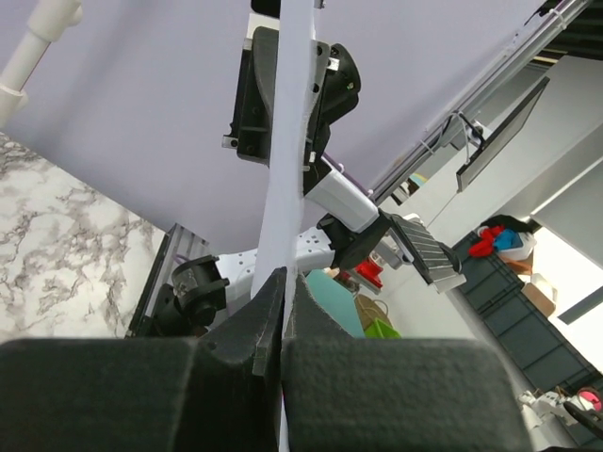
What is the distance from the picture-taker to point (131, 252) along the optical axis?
0.691 meters

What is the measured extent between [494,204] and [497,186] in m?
0.160

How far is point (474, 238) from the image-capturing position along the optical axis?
2.617 m

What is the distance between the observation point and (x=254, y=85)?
0.289m

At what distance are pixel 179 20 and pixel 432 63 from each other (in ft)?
1.602

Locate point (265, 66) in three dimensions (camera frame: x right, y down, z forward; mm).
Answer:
(-29, -122, 274)

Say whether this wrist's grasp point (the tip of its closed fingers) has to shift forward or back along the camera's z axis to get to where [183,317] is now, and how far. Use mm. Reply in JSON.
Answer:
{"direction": "forward", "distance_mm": 401}

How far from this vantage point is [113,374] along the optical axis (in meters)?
0.031

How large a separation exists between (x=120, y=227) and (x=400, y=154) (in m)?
0.609

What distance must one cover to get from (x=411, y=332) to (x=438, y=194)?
1.193 m

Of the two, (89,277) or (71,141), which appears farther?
(71,141)

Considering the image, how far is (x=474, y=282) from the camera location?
7.955 ft

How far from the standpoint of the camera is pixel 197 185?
0.816 meters

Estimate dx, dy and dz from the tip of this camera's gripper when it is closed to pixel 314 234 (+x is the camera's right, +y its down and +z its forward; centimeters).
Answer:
(2.3, -1.3, 47.9)

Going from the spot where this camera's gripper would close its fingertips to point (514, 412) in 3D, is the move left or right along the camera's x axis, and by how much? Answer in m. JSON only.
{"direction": "right", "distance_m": 0.024}

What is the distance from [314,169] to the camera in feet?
1.509

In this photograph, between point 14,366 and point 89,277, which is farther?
point 89,277

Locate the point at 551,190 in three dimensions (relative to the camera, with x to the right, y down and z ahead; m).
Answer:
(1.810, -0.291, 2.677)

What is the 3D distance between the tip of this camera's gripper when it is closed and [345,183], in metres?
0.387

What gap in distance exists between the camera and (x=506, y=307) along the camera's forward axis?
2.198 metres

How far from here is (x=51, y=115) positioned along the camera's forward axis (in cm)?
70.0

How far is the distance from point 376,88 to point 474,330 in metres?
2.064

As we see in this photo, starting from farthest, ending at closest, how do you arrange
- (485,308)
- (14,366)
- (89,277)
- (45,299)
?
(485,308), (89,277), (45,299), (14,366)

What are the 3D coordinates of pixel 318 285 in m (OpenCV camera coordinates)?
(0.043, 0.167, 1.115)

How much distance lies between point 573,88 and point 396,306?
2.080 m

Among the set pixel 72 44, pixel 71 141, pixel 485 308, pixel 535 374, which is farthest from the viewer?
pixel 485 308

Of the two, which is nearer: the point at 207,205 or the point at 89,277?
the point at 89,277
